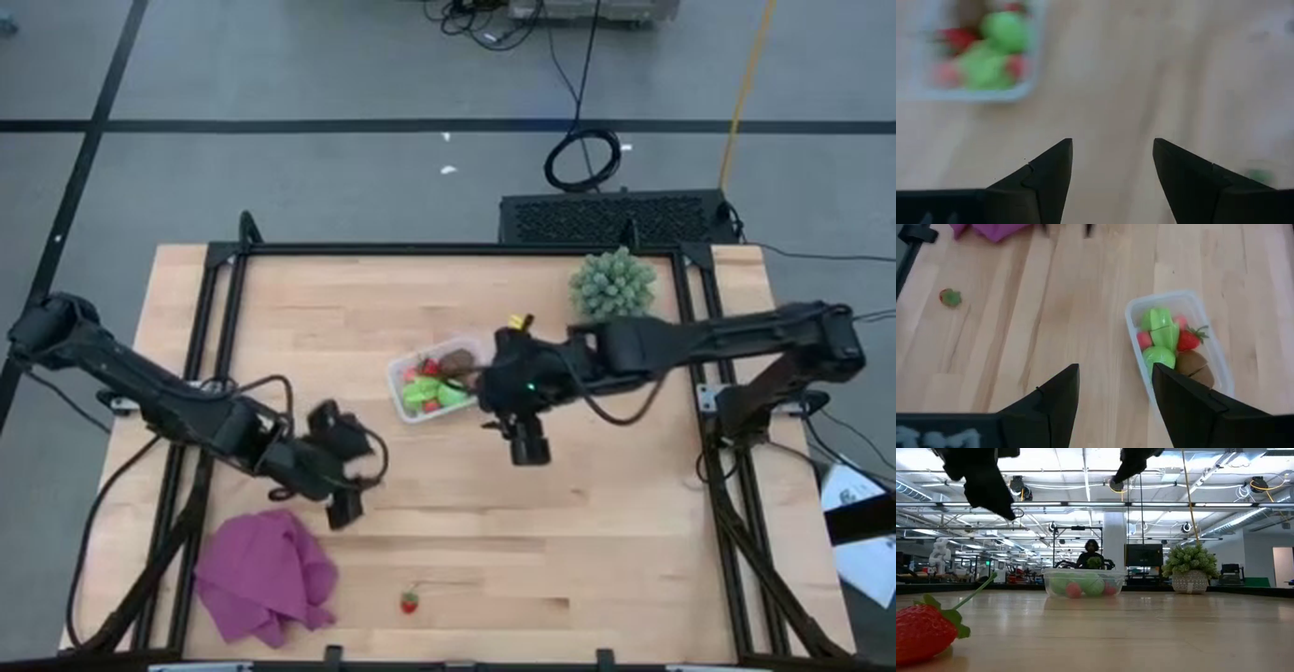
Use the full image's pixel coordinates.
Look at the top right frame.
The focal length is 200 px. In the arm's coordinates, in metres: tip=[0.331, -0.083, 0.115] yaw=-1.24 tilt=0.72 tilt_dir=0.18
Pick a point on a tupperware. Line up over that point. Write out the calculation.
Tupperware: pixel (977, 52)
Spot straight below the gripper: (1092, 169)
Offset right in the picture ≈ -0.129 m
Offset up in the picture ≈ 0.118 m
Picture right, in the arm's axes = (cos(yaw), sin(yaw)) = (cos(-1.24), sin(-1.24)) = (0.325, -0.946)
Picture up, in the arm's axes = (-sin(yaw), cos(yaw)) = (0.946, 0.325)
Move = offset right × picture right + offset up × picture up = -0.129 × (0.325, -0.946) + 0.118 × (0.946, 0.325) = (0.070, 0.160) m
Target = tip + move = (0.331, -0.083) + (0.070, 0.160) = (0.401, 0.077) m
Distance to move = √(0.070² + 0.160²) = 0.175 m
Lined up before moving (within 0.02 m)? 0.175 ≥ 0.02, so no
